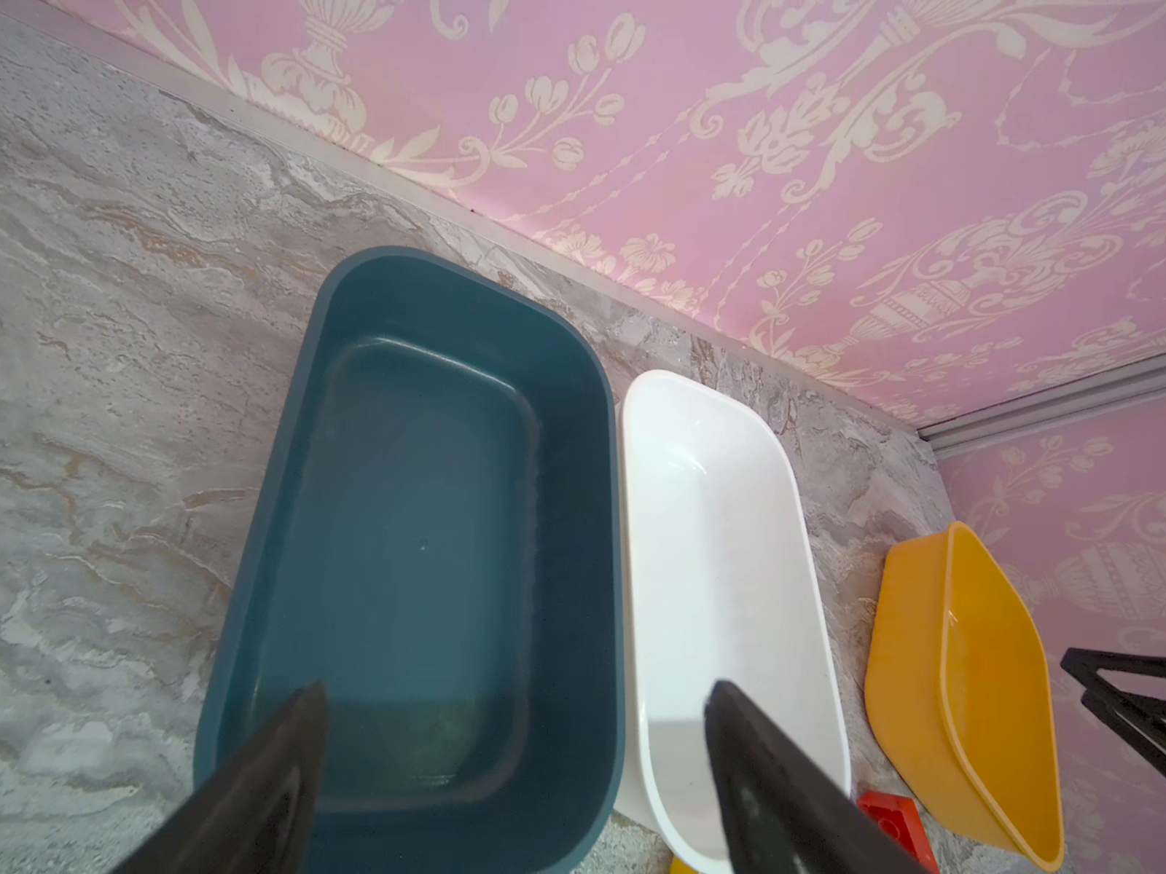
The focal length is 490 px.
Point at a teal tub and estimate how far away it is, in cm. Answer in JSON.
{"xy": [428, 492], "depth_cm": 27.3}
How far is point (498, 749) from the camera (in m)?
0.24
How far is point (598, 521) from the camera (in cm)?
25.2
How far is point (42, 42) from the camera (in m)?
0.25
